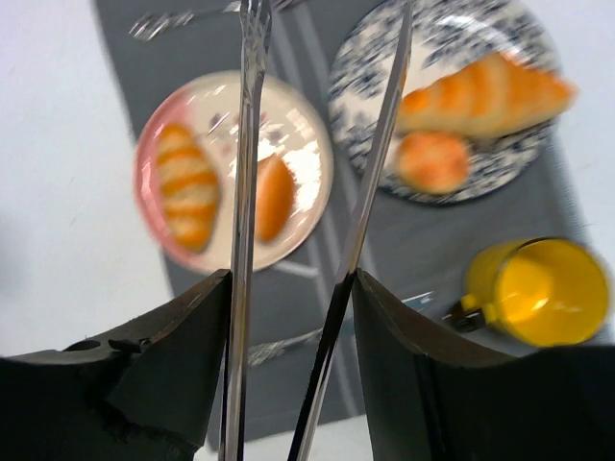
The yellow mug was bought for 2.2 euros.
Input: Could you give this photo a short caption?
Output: A robot gripper hovers over a table set with bread on plates and a yellow mug.
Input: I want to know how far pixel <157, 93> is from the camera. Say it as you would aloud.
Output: four hundred eleven millimetres
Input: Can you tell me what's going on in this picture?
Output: A gripper with two long, shiny fingers is held above a dark grey mat on a white surface, where two plates of bread-like items, some cutlery and a yellow mug are laid out.
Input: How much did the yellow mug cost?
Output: The yellow mug cost 2.2 euros.
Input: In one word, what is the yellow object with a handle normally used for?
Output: Drinking
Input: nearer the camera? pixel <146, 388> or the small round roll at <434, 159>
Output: pixel <146, 388>
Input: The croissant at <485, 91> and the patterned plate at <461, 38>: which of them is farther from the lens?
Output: the patterned plate
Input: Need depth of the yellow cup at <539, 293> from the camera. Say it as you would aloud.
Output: three hundred sixty-six millimetres
